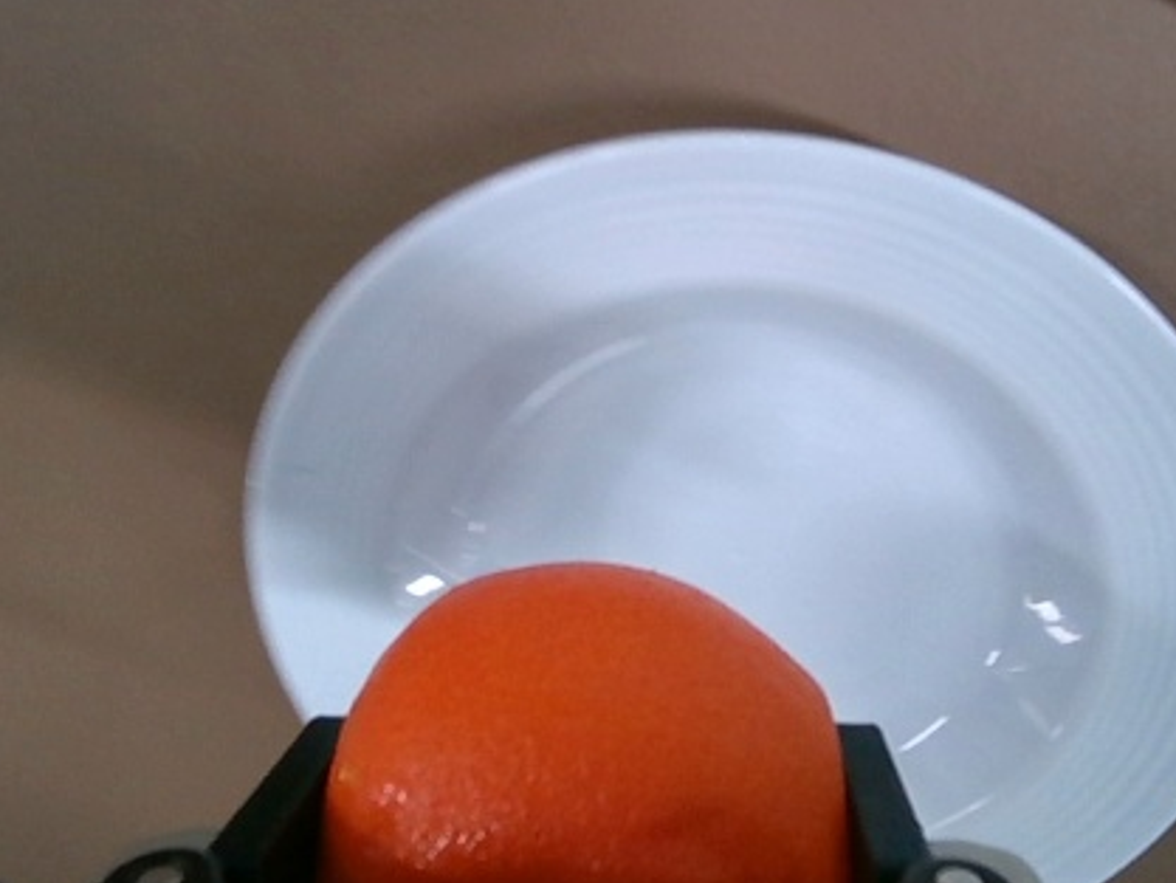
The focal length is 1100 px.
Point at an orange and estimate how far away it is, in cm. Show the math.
Location: (588, 825)
Edges: (325, 811), (844, 811)
Size in the image = 844 - 325 = 519 px
Actual size ≈ 6.2 cm
Depth = focal length * actual size / size in the image = 1100 * 6.2 / 519 = 13.1 cm
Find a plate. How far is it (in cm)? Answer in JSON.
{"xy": [807, 379], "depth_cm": 23.0}
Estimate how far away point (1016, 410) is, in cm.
21.5
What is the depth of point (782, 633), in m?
0.259
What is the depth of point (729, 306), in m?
0.216
